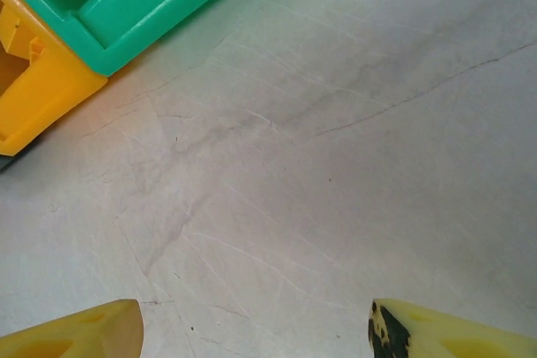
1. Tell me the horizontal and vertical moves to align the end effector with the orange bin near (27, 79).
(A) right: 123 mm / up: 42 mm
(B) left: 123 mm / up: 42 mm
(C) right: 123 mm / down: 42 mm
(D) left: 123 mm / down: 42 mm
(B) left: 123 mm / up: 42 mm
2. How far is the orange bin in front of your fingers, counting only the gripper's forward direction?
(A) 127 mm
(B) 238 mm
(A) 127 mm
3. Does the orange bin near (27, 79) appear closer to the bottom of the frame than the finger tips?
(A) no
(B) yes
(A) no
